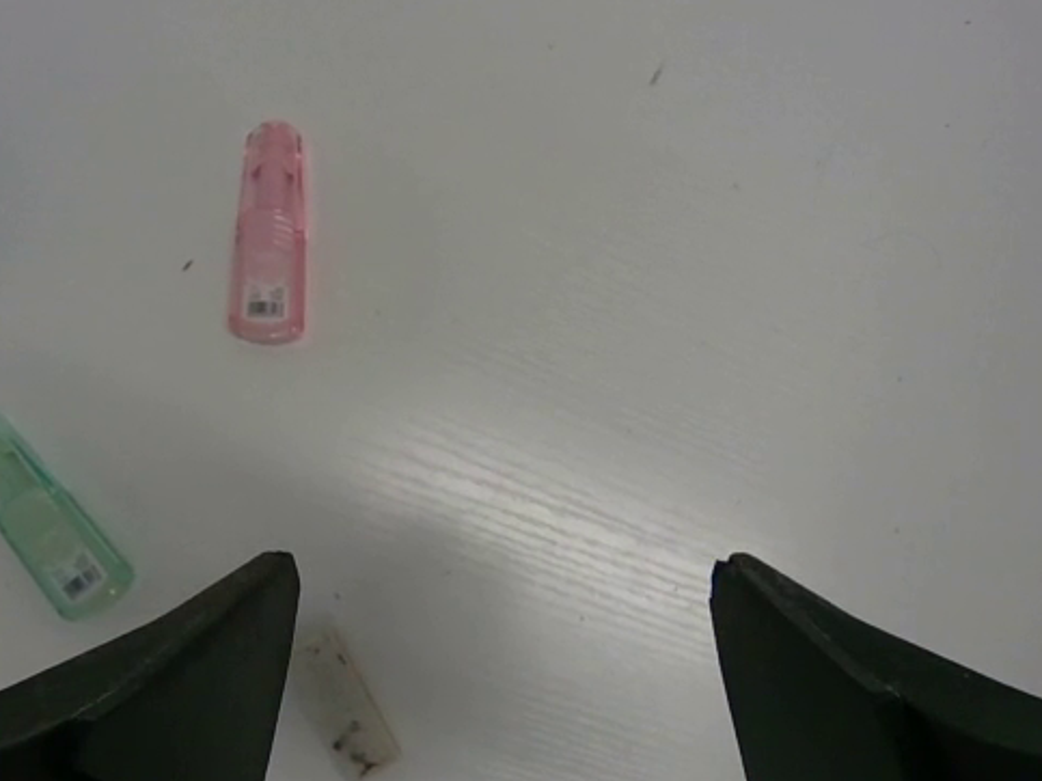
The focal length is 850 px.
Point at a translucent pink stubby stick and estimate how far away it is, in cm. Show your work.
Position in the image: (270, 229)
Opposite edges: (267, 124), (267, 341)
Span in the image = 341 - 124 = 217 px
Actual span: about 8.6 cm
Distance from the camera = focal length * actual span / span in the image = 850 * 8.6 / 217 = 33.7 cm
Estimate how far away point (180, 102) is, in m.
0.328
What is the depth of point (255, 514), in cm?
31.5
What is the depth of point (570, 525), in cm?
32.7
